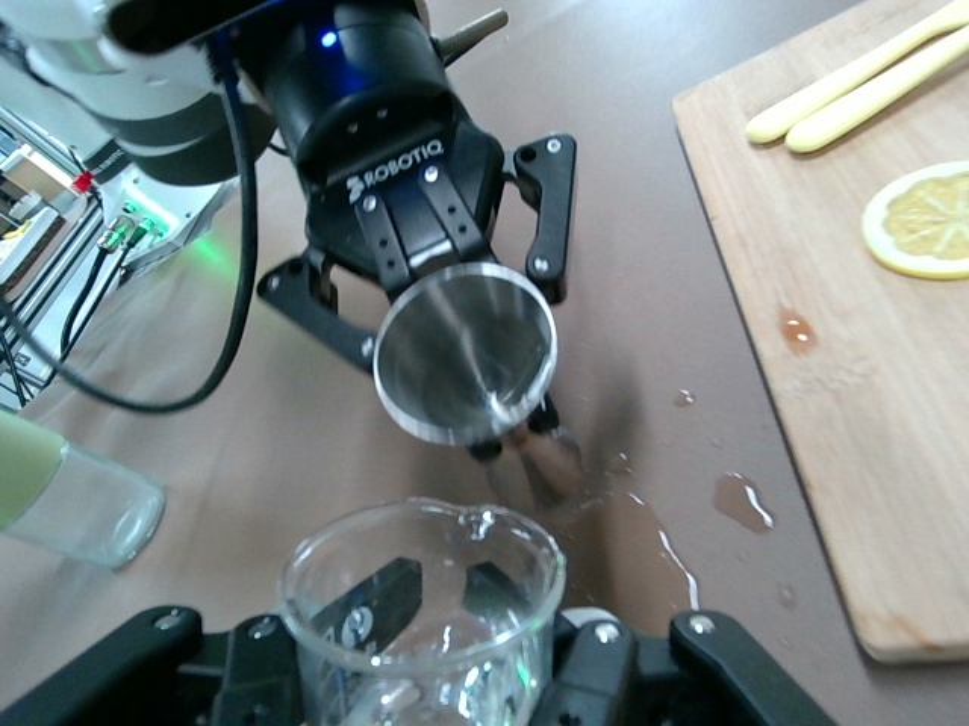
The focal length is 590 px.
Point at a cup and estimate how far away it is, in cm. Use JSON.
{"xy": [426, 607], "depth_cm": 14.1}
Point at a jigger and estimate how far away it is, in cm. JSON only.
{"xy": [462, 353], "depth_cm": 18.0}
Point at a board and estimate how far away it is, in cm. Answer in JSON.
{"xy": [863, 456], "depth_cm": 19.7}
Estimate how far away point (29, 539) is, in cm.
40.7
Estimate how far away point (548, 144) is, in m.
0.206
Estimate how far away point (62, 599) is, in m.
0.460
